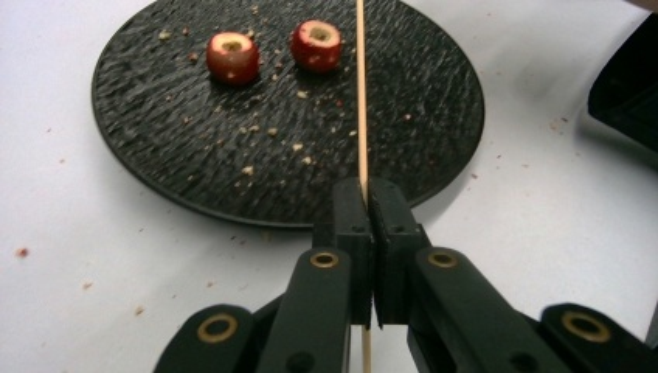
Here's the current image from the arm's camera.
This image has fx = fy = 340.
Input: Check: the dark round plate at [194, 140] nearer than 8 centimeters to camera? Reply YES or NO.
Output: NO
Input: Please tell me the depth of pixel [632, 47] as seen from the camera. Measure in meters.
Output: 0.194 meters
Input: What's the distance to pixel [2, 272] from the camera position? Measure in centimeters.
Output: 13.2 centimeters
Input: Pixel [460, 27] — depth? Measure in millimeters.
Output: 273 millimeters
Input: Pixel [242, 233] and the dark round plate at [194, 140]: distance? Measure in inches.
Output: 2.0 inches
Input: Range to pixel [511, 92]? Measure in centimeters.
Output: 23.1 centimeters
